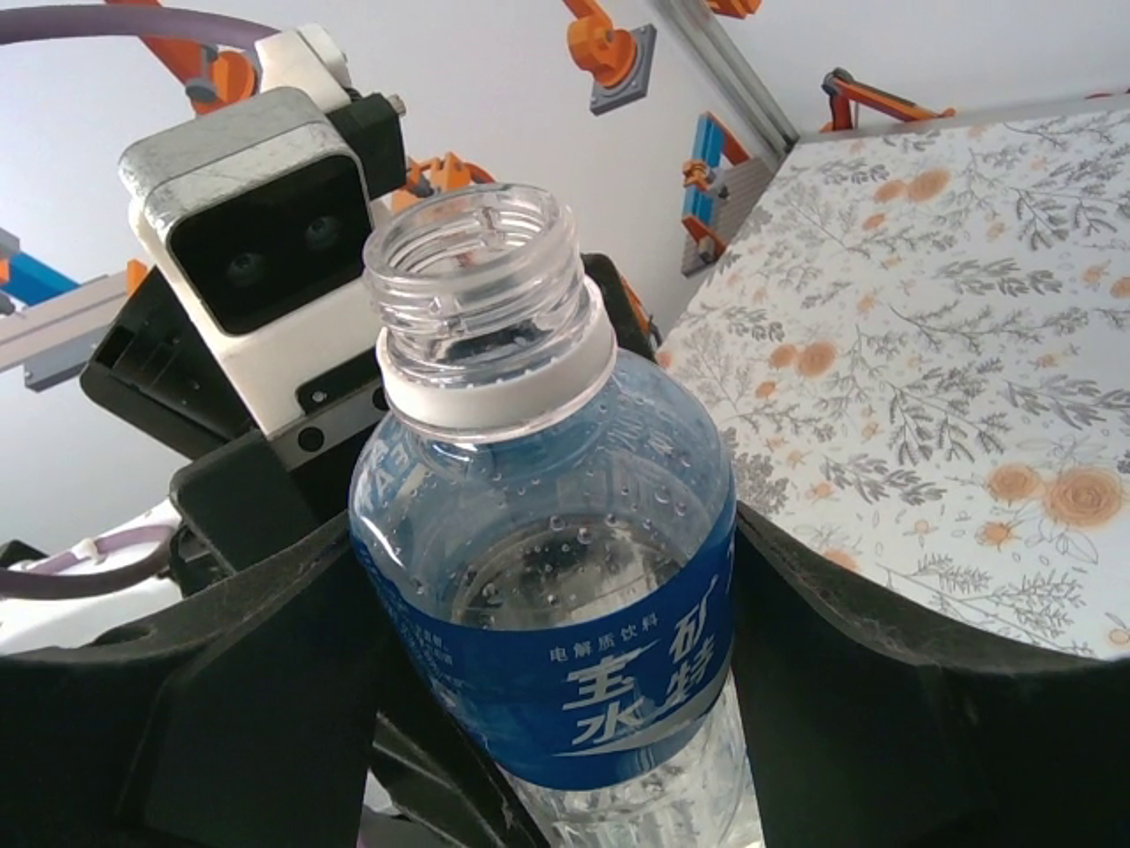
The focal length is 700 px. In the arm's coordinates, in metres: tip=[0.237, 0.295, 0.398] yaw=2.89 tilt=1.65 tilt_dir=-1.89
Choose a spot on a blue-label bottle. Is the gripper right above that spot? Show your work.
Blue-label bottle: at (530, 583)
Spot straight below the gripper: below the image
Offset right in the image ≈ 0.022 m
Offset up in the image ≈ -0.040 m (measured parallel to the ground, though from here the point appears above the landing spot)
Image right, in the arm's axes = (cos(yaw), sin(yaw)) = (cos(2.89), sin(2.89)) = (-0.969, 0.249)
Image up, in the arm's axes = (-sin(yaw), cos(yaw)) = (-0.249, -0.969)
Move = offset right × image right + offset up × image up = 0.022 × (-0.969, 0.249) + (-0.040) × (-0.249, -0.969) = (-0.011, 0.044) m
Goal = tip + move = (0.237, 0.295) + (-0.011, 0.044) = (0.226, 0.339) m
Length of the move = √((-0.011)² + 0.044²) = 0.045 m
Lined up (within 0.02 m)? 0.045 ≥ 0.02, so no
